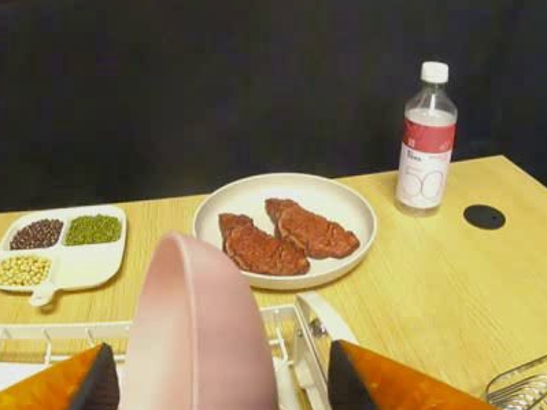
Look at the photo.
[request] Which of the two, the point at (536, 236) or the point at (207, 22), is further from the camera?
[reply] point at (207, 22)
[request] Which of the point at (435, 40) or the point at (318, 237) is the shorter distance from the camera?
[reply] point at (318, 237)
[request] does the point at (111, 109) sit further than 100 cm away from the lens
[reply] no
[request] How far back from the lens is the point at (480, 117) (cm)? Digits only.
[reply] 65.6
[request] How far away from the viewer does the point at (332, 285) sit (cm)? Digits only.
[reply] 41.2
